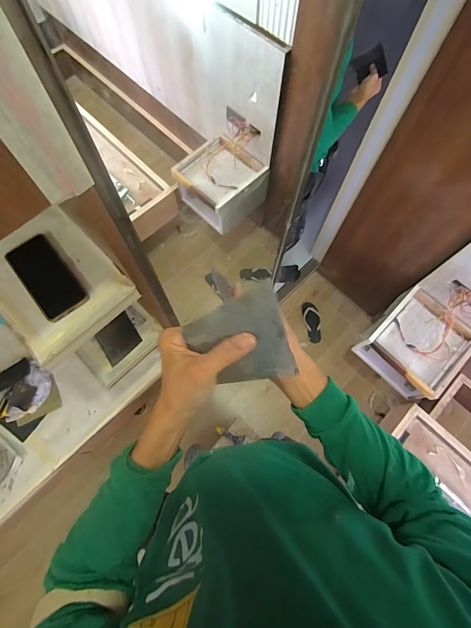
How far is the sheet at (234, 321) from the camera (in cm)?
32.4
